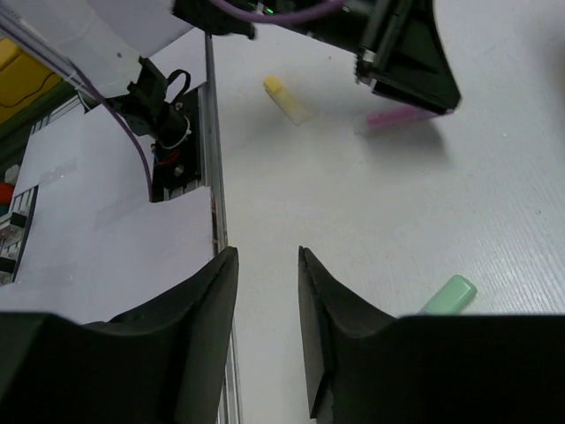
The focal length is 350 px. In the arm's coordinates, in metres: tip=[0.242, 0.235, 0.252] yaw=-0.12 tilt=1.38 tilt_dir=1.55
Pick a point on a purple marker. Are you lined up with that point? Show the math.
Purple marker: pixel (398, 117)
Spot straight below the gripper: (383, 334)
Error right in the image ~ 0.052 m
Error up in the image ~ 0.245 m
Image right, in the arm's axes = (cos(yaw), sin(yaw)) = (cos(-0.12), sin(-0.12)) = (0.993, -0.120)
Image up, in the arm's axes = (-sin(yaw), cos(yaw)) = (0.120, 0.993)
Move = error right * image right + error up * image up = 0.052 * (0.993, -0.120) + 0.245 * (0.120, 0.993) = (0.081, 0.237) m
Goal = tip + move = (0.242, 0.235) + (0.081, 0.237) = (0.323, 0.472) m
Length of the move = sqrt(0.081**2 + 0.237**2) = 0.250 m
Lined up (within 0.02 m)? 0.250 >= 0.02, so no
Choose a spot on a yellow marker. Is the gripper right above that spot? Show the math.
Yellow marker: pixel (284, 96)
Spot straight below the gripper: (383, 334)
Error right in the image ~ -0.101 m
Error up in the image ~ 0.347 m
Image right, in the arm's axes = (cos(yaw), sin(yaw)) = (cos(-0.12), sin(-0.12)) = (0.993, -0.120)
Image up, in the arm's axes = (-sin(yaw), cos(yaw)) = (0.120, 0.993)
Move = error right * image right + error up * image up = -0.101 * (0.993, -0.120) + 0.347 * (0.120, 0.993) = (-0.059, 0.357) m
Goal = tip + move = (0.242, 0.235) + (-0.059, 0.357) = (0.183, 0.592) m
Length of the move = sqrt((-0.059)**2 + 0.357**2) = 0.362 m
Lined up (within 0.02 m)? 0.362 >= 0.02, so no
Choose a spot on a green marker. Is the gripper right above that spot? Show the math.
Green marker: pixel (448, 296)
Spot straight below the gripper: (383, 334)
Error right in the image ~ 0.066 m
Error up in the image ~ 0.027 m
Image right, in the arm's axes = (cos(yaw), sin(yaw)) = (cos(-0.12), sin(-0.12)) = (0.993, -0.120)
Image up, in the arm's axes = (-sin(yaw), cos(yaw)) = (0.120, 0.993)
Move = error right * image right + error up * image up = 0.066 * (0.993, -0.120) + 0.027 * (0.120, 0.993) = (0.069, 0.019) m
Goal = tip + move = (0.242, 0.235) + (0.069, 0.019) = (0.311, 0.254) m
Length of the move = sqrt(0.069**2 + 0.019**2) = 0.072 m
Lined up (within 0.02 m)? 0.072 >= 0.02, so no
